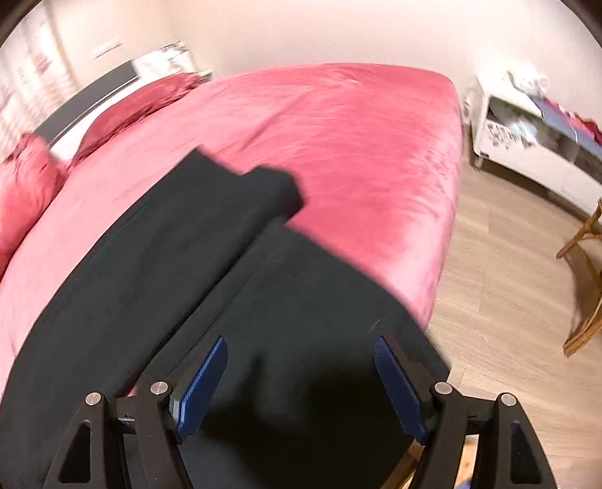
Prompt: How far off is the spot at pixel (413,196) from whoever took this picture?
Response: Approximately 24.5 cm

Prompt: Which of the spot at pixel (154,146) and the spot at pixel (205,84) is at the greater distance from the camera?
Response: The spot at pixel (205,84)

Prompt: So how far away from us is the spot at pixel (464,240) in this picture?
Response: Approximately 66.8 cm

